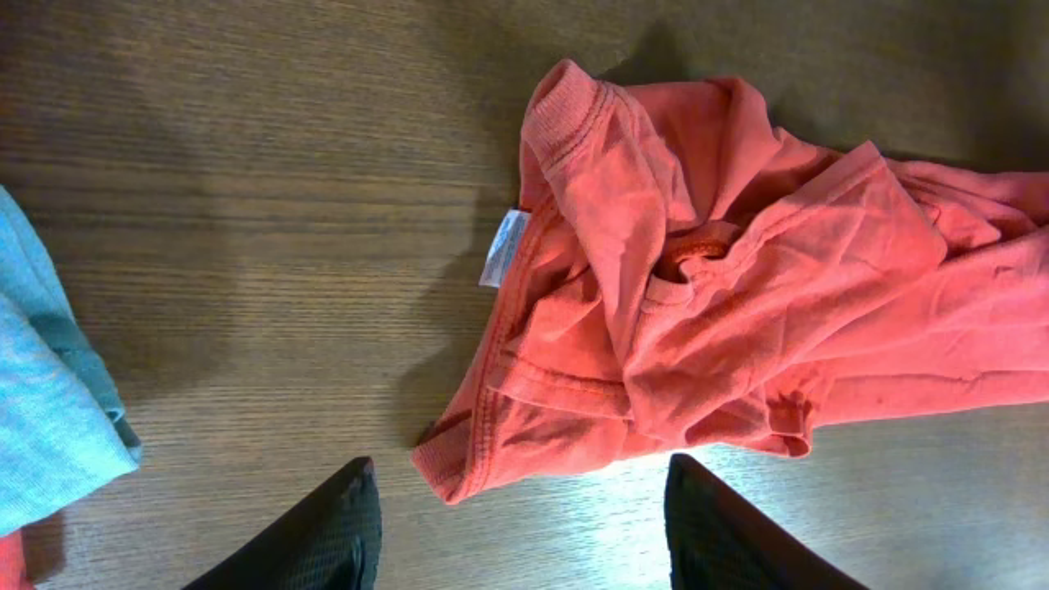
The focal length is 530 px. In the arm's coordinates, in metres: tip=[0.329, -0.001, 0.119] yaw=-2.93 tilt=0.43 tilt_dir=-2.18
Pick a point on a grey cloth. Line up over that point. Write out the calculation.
Grey cloth: at (49, 410)
Going straight down, the gripper lands at: (420, 326)
Gap right in the image ≈ -0.104 m
Gap up in the image ≈ -0.005 m
Image right, in the arm's axes = (cos(yaw), sin(yaw)) = (cos(-2.93), sin(-2.93)) = (-0.978, -0.210)
Image up, in the arm's axes = (-sin(yaw), cos(yaw)) = (0.210, -0.978)
Move = gap right × image right + gap up × image up = -0.104 × (-0.978, -0.210) + (-0.005) × (0.210, -0.978) = (0.101, 0.027) m
Goal = tip + move = (0.329, -0.001) + (0.101, 0.027) = (0.430, 0.026) m
Distance to move = √(0.101² + 0.027²) = 0.105 m
Lined up already (within 0.02 m)? 0.105 ≥ 0.02, so no
